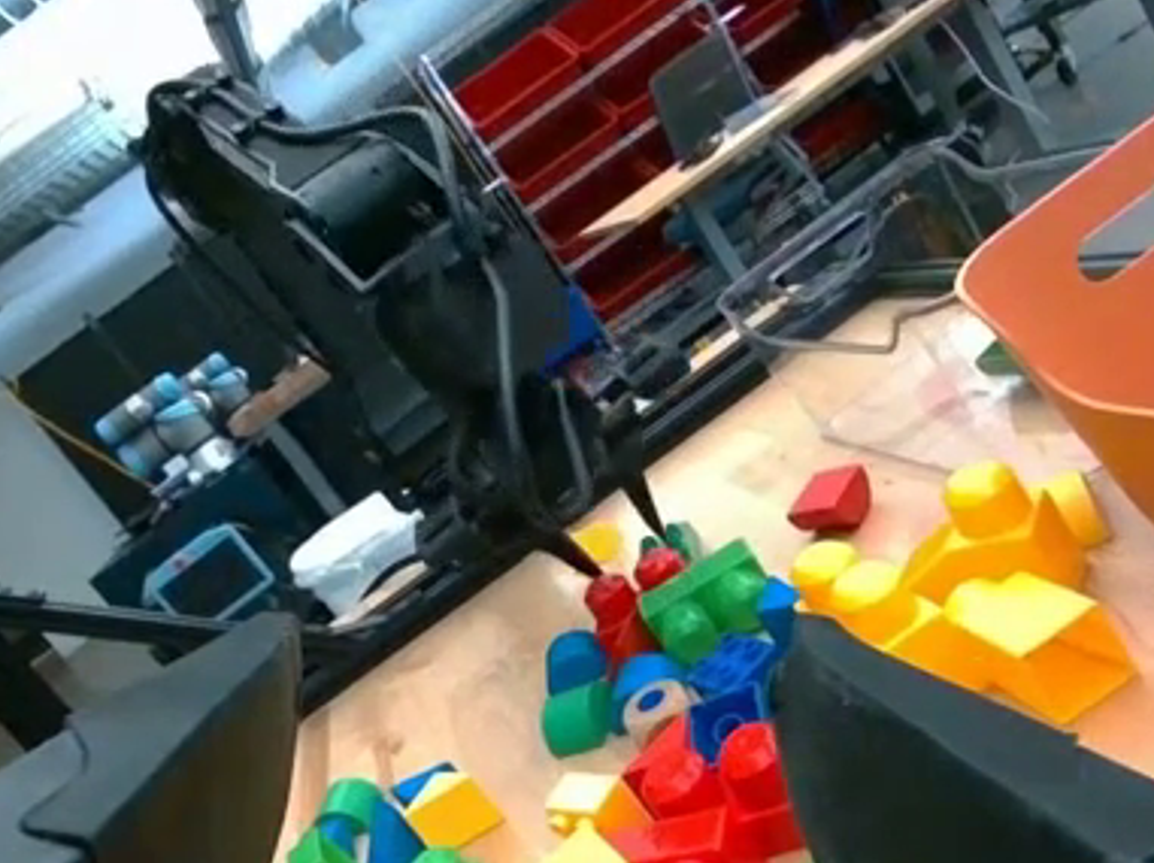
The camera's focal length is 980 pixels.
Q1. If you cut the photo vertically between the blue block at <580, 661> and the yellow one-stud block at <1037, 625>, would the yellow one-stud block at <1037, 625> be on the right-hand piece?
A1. yes

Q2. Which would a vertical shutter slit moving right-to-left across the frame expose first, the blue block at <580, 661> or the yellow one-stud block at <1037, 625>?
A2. the yellow one-stud block

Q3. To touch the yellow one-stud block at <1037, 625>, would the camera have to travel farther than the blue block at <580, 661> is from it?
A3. no

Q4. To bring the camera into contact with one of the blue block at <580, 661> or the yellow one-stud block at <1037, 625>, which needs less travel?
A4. the yellow one-stud block

